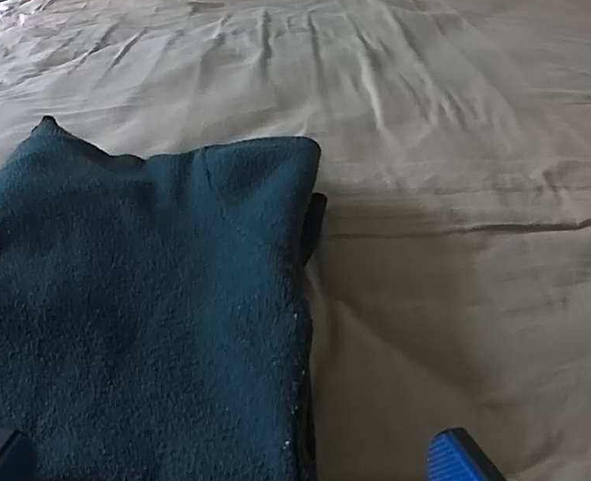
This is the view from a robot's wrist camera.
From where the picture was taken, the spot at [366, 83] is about 50.5 cm away.
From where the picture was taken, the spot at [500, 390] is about 23.5 cm away.
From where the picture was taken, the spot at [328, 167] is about 38.0 cm away.
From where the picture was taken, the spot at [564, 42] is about 69.7 cm away.
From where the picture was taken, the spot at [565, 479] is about 19.6 cm away.
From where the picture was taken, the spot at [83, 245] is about 27.3 cm away.
